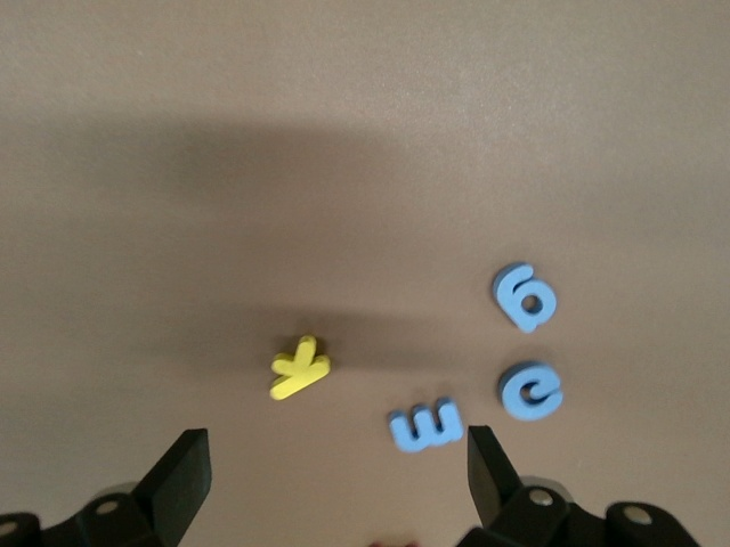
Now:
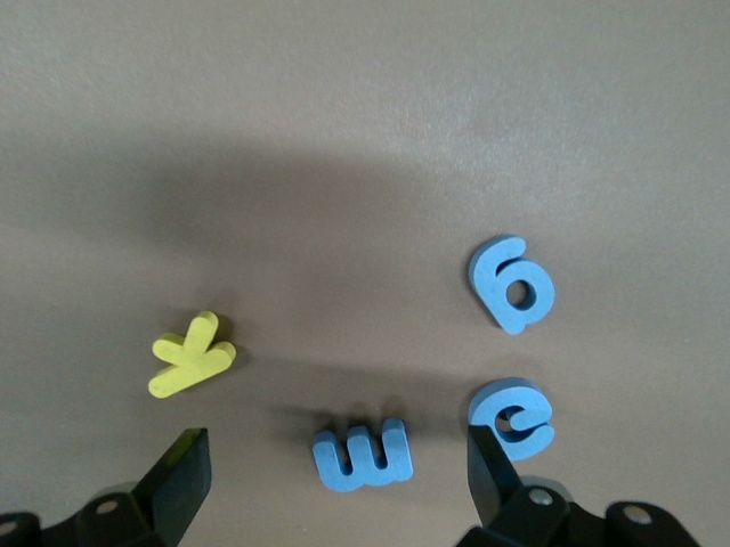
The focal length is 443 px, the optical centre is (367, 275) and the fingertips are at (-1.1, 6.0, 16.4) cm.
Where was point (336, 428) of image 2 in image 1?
[405, 408]
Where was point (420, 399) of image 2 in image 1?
[463, 381]
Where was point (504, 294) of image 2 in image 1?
[520, 305]
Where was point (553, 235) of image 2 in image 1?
[554, 257]
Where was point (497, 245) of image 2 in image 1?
[513, 272]
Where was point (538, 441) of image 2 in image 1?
[551, 404]
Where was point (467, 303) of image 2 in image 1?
[493, 312]
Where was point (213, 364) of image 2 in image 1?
[316, 372]
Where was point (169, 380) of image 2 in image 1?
[286, 386]
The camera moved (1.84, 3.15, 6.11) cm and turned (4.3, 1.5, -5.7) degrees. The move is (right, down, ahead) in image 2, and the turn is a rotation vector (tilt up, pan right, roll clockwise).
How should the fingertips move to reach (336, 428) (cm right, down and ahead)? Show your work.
Same point in image 1: (405, 408)
Lens distortion: small
With the camera's turn undone = (405, 408) rotated by (-4.3, -1.5, 5.7) degrees = (379, 448)
Parallax in x = 379 - 336 = 43 px
Pixels from centre = 379 - 367 = 12 px
Depth = (focal length * move right - pixels from centre * move ahead) / parallax = (443 * 1.84 - 12 * 6.11) / 43 = (815.12 - 73.32) / 43 = 741.8 / 43 = 17.3 cm
Right of the camera = (x - centre x) * depth / focal length = (336 - 367) * 17.3 / 443 = -1.2 cm
Down from the camera = (y - centre y) * depth / focal length = (428 - 275) * 17.3 / 443 = 6.0 cm
From the fingertips = (right, down, depth) - fingertips = (-1.2, 6.0, 17.3) - (-1.1, 6.0, 16.4) = (-0.1, 0.0, 0.9) cm
Would closing now pinch that exact spot? maybe
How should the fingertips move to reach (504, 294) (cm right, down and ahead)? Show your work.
Same point in image 1: (520, 305)
Lens distortion: small
With the camera's turn undone = (520, 305) rotated by (-4.3, -1.5, 5.7) degrees = (503, 353)
Parallax in y = 353 - 294 = 59 px
Pixels from centre = 353 - 275 = 78 px
Depth = (focal length * move down - pixels from centre * move ahead) / parallax = (443 * 3.15 - 78 * 6.11) / 59 = (1395.45 - 476.58) / 59 = 918.87 / 59 = 15.6 cm
Right of the camera = (x - centre x) * depth / focal length = (504 - 367) * 15.6 / 443 = 4.8 cm
Down from the camera = (y - centre y) * depth / focal length = (294 - 275) * 15.6 / 443 = 0.7 cm
From the fingertips = (right, down, depth) - fingertips = (4.8, 0.7, 15.6) - (-1.1, 6.0, 16.4) = (5.9, -5.3, -0.8) cm
Would closing now pinch that exact spot? no
